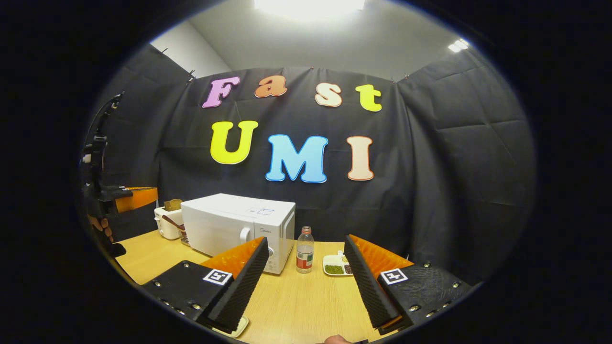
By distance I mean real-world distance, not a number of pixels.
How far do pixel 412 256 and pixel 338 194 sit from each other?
59.0cm

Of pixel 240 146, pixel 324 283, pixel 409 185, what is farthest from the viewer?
pixel 240 146

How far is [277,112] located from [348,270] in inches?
39.48

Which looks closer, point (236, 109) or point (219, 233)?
point (219, 233)

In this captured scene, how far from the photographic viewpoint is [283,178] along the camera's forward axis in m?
0.86

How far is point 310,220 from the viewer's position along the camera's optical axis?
32.77 inches

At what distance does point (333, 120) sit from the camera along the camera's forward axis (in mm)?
853

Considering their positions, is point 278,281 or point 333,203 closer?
point 278,281

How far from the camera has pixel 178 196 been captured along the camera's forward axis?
83.0 centimetres

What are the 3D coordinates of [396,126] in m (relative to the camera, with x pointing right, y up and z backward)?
(0.555, 0.344, -0.784)

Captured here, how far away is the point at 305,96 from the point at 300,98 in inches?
1.40

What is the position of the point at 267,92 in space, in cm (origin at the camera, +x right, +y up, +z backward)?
(-26.5, 65.6, -90.7)

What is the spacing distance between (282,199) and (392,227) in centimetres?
67.0

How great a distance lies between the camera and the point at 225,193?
2.887ft

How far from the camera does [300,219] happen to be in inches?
32.98

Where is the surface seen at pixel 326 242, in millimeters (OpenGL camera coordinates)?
(107, -391, -714)

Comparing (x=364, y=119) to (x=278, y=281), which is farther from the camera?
(x=364, y=119)

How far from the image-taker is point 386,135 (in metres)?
0.81

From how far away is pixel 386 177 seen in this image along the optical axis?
2.563 ft

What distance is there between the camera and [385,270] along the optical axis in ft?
0.24

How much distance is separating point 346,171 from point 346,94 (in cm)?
58.7

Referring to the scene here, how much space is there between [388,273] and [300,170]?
0.80 meters

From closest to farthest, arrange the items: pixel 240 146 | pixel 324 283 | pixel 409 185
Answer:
pixel 324 283 < pixel 409 185 < pixel 240 146
